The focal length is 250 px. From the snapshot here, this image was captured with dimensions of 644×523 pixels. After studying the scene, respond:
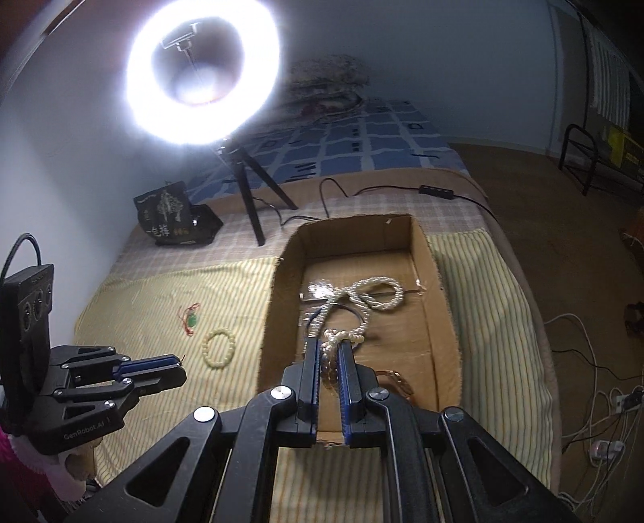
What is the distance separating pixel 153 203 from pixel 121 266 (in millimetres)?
257

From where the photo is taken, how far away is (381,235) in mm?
333

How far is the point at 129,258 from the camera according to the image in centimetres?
55.1

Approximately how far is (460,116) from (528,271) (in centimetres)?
119.3

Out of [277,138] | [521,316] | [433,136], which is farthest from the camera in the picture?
[277,138]

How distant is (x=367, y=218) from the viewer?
0.32 meters

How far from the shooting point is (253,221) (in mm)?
431

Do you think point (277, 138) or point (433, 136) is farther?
point (277, 138)

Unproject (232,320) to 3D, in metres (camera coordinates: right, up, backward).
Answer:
(-0.131, -0.058, -0.337)

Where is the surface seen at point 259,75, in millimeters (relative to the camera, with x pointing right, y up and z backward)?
(-91, 287, -249)

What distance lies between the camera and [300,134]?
0.90 meters

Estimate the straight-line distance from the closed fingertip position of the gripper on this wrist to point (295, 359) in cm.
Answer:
15.8

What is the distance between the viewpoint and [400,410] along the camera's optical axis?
0.07 m

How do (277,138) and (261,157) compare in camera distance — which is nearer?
(261,157)

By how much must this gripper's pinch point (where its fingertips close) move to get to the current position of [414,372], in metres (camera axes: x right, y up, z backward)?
(0.092, -0.060, -0.103)

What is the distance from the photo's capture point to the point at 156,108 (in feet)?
0.88

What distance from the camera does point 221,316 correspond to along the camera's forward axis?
0.35 meters

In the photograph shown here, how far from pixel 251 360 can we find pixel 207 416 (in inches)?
9.28

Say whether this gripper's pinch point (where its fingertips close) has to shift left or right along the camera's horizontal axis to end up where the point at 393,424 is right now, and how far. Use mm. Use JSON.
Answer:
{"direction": "right", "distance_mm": 20}

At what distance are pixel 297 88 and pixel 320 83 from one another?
0.354 ft

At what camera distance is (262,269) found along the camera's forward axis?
0.39m

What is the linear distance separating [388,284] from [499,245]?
0.21 metres

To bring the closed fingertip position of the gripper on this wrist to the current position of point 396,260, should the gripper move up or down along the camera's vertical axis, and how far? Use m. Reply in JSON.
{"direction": "up", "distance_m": 0.064}

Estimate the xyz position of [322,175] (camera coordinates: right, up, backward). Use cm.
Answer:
(-0.4, 26.7, -59.2)

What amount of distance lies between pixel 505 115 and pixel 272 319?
6.268 feet

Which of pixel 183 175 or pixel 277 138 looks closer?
pixel 183 175

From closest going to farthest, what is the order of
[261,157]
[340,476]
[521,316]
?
[340,476] < [521,316] < [261,157]
